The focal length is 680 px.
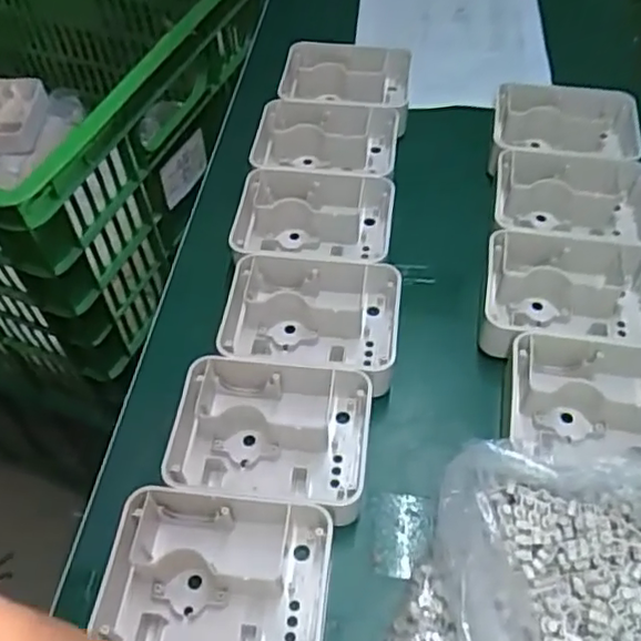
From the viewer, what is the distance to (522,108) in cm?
62.3

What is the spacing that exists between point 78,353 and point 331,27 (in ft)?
1.587

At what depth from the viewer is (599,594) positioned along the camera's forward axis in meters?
0.379

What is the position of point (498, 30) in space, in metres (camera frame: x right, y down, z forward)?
(0.198, -0.322, 0.750)

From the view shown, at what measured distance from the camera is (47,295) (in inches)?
25.77

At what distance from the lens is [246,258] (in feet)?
1.718

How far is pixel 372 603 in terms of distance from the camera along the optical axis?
1.347 feet

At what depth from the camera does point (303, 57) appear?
2.260 ft

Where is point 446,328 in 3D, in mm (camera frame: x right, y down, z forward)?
(99, 7, 530)

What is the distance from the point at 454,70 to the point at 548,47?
12.4cm

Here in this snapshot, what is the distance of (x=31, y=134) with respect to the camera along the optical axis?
3.509ft

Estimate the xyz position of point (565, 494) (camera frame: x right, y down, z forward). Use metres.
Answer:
(0.151, 0.107, 0.417)

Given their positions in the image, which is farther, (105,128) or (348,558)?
(105,128)

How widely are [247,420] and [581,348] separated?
23.8cm

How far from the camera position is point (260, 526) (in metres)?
0.440

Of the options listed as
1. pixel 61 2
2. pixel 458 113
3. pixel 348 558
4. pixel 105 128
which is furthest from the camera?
pixel 61 2

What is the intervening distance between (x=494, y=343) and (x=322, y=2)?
0.504 metres

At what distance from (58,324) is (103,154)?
0.188 metres

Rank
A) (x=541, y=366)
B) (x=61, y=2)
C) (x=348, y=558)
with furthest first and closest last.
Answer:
(x=61, y=2)
(x=541, y=366)
(x=348, y=558)

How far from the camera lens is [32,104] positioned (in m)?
1.088

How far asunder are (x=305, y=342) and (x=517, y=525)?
0.664ft

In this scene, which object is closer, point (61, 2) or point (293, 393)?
point (293, 393)

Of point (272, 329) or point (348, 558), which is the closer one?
point (348, 558)
